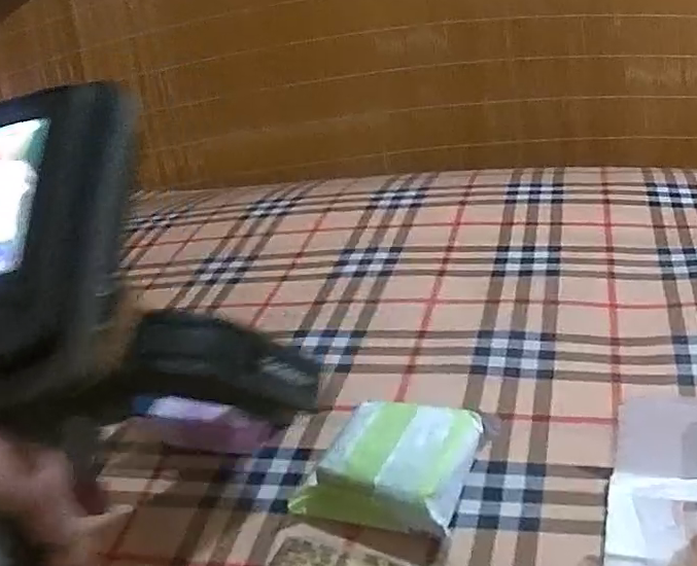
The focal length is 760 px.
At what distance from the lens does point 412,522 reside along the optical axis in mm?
271

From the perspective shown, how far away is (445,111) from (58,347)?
0.658 m

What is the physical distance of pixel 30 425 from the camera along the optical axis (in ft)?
0.689

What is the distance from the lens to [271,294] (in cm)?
50.6

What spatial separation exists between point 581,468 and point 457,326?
0.442 feet

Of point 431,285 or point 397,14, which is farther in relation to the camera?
point 397,14

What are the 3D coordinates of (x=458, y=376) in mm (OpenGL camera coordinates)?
(54, -45, -381)

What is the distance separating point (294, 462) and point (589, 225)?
271 mm

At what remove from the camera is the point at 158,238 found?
2.106 feet

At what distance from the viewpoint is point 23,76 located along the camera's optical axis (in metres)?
0.824

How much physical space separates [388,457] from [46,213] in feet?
0.527

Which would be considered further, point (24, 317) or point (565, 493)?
point (565, 493)

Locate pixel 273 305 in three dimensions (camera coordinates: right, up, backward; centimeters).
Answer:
(-4.7, -1.3, -49.0)

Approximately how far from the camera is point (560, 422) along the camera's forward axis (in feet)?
1.103

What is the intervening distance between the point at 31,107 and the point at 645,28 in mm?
683

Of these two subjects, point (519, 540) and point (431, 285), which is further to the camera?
point (431, 285)

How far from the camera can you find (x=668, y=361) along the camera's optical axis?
36.5 centimetres

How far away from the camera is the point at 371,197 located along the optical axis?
0.621 m

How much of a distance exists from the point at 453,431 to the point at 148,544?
0.461ft

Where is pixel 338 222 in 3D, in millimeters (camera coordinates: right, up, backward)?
(-8, 45, -587)

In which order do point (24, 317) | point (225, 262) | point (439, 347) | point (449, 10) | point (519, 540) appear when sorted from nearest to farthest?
1. point (24, 317)
2. point (519, 540)
3. point (439, 347)
4. point (225, 262)
5. point (449, 10)

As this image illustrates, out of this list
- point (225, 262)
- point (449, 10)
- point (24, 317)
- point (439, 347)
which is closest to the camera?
point (24, 317)

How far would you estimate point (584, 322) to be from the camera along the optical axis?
40.7cm
